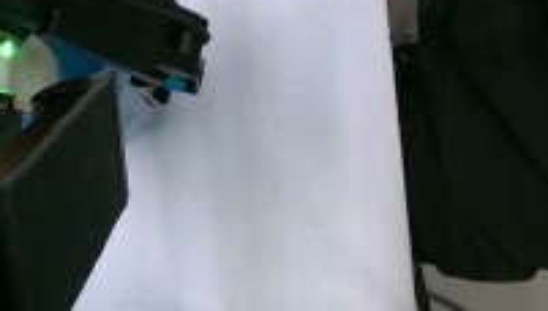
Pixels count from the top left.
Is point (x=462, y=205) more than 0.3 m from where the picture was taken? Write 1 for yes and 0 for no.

1

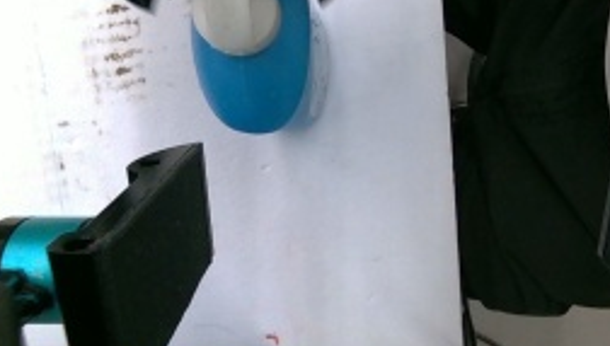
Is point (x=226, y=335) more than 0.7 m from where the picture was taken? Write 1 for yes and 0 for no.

0

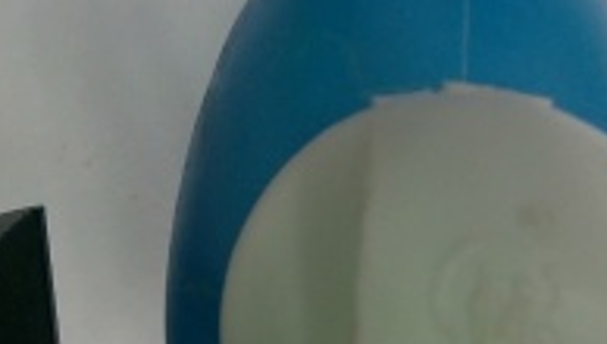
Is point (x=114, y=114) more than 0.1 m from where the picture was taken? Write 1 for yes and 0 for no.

1

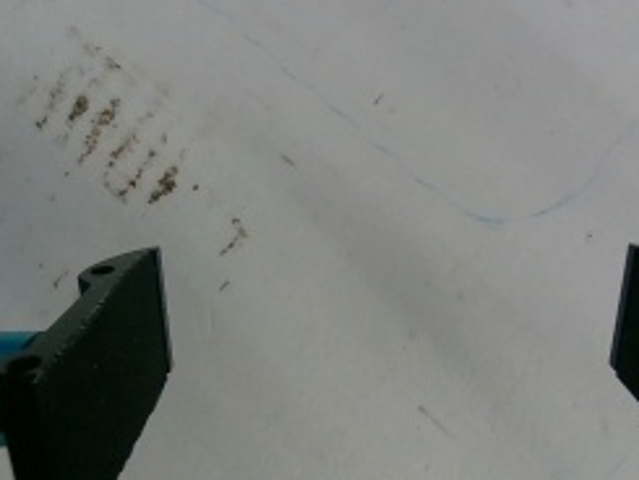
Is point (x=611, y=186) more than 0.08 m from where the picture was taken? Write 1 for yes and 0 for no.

1

